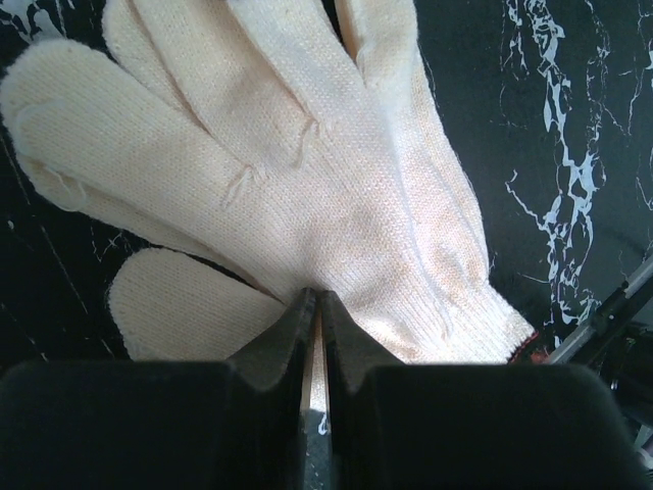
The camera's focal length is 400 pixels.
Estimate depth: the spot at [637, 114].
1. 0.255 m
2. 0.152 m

1

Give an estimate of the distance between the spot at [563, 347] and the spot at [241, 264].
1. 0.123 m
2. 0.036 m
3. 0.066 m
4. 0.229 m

4

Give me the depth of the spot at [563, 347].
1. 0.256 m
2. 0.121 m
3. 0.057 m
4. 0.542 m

1

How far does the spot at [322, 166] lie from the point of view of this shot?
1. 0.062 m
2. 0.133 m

2

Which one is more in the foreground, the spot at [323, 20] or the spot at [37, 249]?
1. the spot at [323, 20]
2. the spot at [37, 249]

2

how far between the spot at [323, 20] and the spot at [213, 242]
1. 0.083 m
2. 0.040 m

1

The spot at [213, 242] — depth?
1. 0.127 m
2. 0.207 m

1

